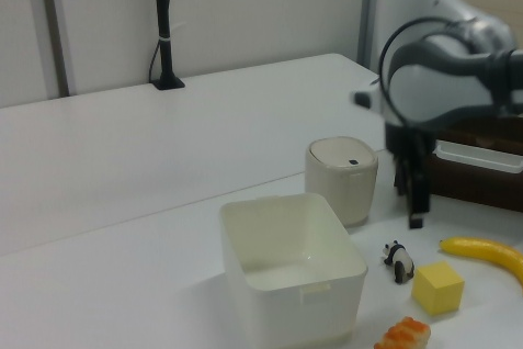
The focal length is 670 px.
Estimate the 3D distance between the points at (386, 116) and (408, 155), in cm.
6.3
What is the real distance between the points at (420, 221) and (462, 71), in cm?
31.3
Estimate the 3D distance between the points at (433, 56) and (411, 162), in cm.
23.5
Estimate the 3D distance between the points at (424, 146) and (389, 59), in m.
0.137
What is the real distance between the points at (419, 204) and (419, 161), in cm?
6.2
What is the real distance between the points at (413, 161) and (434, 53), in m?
0.231
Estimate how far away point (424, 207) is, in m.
0.935
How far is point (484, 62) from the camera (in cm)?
68.5
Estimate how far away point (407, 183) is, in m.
0.965
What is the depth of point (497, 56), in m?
0.685
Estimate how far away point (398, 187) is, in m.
1.050
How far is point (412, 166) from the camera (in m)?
0.931
